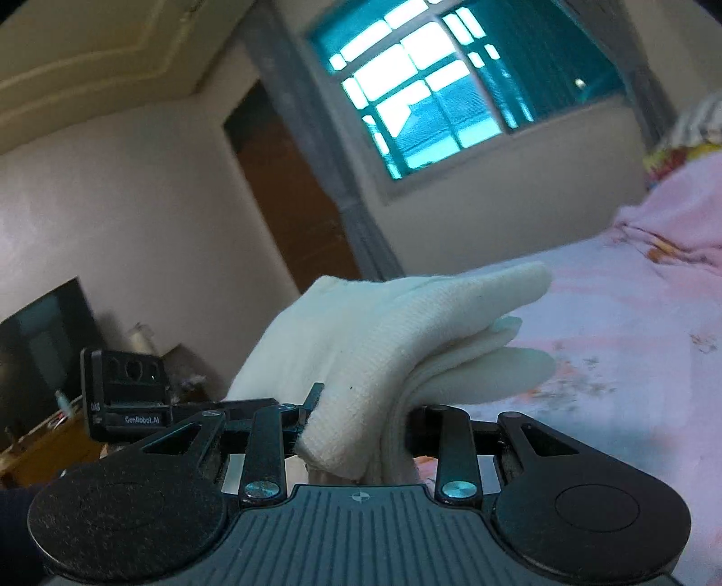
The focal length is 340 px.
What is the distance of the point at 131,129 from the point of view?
199.3 cm

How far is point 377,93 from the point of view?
1789 mm

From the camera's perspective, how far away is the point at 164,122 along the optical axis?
2201 mm

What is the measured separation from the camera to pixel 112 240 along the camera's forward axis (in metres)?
1.879

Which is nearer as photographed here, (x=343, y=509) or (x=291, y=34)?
(x=343, y=509)

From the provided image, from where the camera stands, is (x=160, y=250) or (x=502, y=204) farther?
(x=160, y=250)

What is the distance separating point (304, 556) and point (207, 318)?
2.608 m

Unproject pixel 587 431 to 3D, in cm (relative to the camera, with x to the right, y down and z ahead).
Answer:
(24.1, 12.7, 28.5)

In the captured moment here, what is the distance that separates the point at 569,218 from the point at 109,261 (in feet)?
9.373

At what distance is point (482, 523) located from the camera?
47 millimetres

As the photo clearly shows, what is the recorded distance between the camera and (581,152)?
122.5 centimetres

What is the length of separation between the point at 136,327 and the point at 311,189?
60.15 inches

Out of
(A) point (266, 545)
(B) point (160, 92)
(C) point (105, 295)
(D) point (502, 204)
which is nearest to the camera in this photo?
(A) point (266, 545)

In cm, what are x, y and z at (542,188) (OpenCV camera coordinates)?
(89.8, -62.1, 142.6)

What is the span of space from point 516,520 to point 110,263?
8.494ft

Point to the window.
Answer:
(433, 90)

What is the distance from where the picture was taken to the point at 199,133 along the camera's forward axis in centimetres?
244.3

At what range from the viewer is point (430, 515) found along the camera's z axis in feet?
0.165
